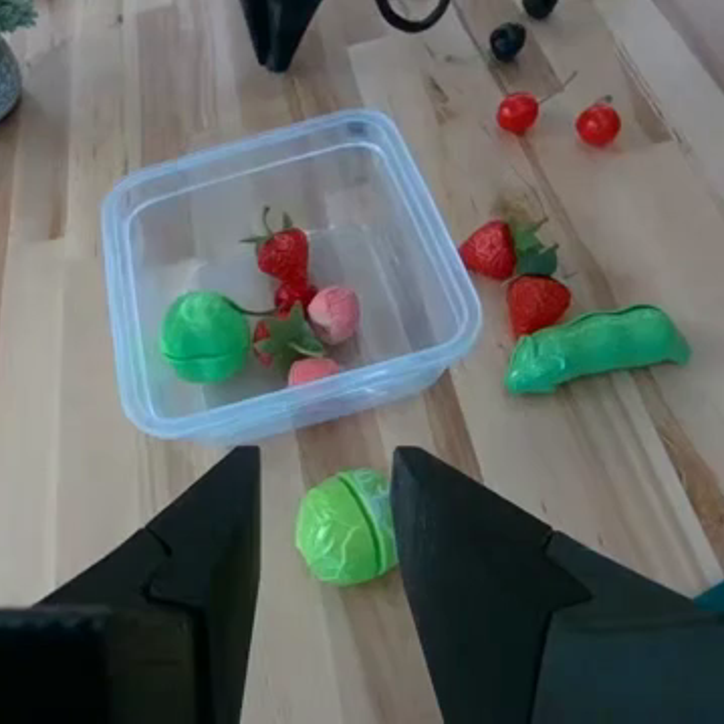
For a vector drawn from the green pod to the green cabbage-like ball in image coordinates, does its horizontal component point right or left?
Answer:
left
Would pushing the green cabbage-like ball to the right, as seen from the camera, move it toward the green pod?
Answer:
yes
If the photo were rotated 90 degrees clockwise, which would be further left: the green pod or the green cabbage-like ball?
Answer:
the green cabbage-like ball
